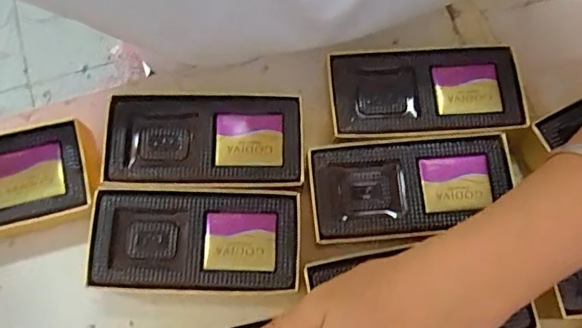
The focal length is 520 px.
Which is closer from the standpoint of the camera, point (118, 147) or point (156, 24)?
point (156, 24)

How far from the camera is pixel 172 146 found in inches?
11.91

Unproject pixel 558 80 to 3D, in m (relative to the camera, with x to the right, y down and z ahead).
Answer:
(0.181, -0.057, 0.349)

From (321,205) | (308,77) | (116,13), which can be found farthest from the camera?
(308,77)

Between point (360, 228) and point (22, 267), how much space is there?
0.202 metres

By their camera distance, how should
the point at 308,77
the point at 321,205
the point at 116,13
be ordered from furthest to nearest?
the point at 308,77
the point at 321,205
the point at 116,13

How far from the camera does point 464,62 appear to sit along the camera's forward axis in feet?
1.046

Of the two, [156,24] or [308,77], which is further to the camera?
[308,77]

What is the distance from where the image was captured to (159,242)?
288 millimetres

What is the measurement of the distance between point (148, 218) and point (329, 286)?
4.31 inches

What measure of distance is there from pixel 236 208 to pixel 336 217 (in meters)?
0.057

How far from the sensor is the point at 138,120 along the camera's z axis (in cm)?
30.6

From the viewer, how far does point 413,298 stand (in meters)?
0.242

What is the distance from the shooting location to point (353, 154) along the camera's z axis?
30.0 cm

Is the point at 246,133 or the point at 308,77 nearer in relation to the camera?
the point at 246,133

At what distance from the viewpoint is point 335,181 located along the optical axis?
0.294 meters

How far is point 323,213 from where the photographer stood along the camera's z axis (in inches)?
11.31

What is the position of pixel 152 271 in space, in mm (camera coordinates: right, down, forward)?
(-76, 59, 282)

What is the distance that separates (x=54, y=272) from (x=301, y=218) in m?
0.152

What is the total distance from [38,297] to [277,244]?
0.480ft

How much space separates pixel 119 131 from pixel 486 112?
8.57 inches

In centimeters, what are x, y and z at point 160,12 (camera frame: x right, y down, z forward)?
(-6.7, -7.7, 26.4)

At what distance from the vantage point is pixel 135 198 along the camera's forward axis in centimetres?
29.3
